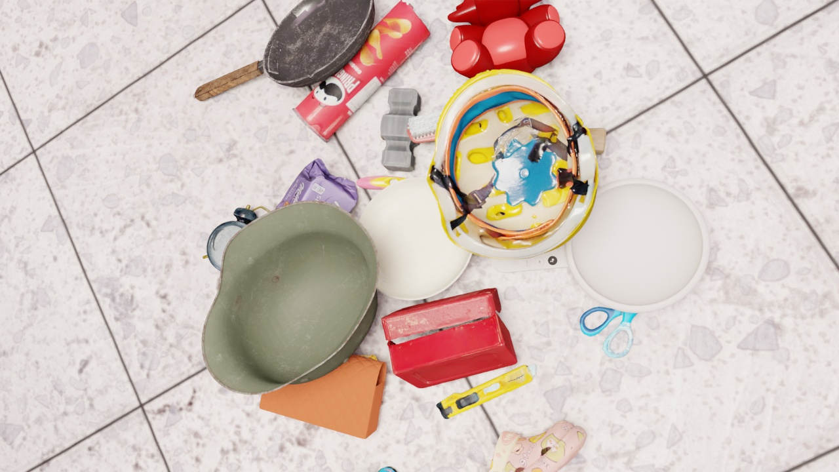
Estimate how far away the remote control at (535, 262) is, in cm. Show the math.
Edges: (492, 266), (566, 257)
Actual span parallel to the image plane ≈ 10.6 cm
Span in the image = √((566 − 492)² + (266 − 257)²) = 75 px
Focal length ≈ 600 px
Depth = focal length × actual span ÷ span in the image = 600 × 10.6 ÷ 75 = 84.8 cm
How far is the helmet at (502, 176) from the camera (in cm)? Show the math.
Edges: (513, 69), (513, 259)
Actual span parallel to the image plane ≈ 24.8 cm
Span in the image = 259 − 69 = 190 px
Depth = focal length × actual span ÷ span in the image = 600 × 24.8 ÷ 190 = 78.3 cm
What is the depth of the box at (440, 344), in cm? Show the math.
Edges: (390, 357), (506, 328)
Actual span parallel to the image plane ≈ 16.4 cm
Span in the image = √((506 − 390)² + (357 − 328)²) = 120 px
Depth = focal length × actual span ÷ span in the image = 600 × 16.4 ÷ 120 = 82.0 cm
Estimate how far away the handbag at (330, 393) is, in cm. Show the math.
Edges: (261, 396), (382, 396)
Actual span parallel to the image plane ≈ 17.9 cm
Span in the image = 382 − 261 = 121 px
Depth = focal length × actual span ÷ span in the image = 600 × 17.9 ÷ 121 = 88.8 cm
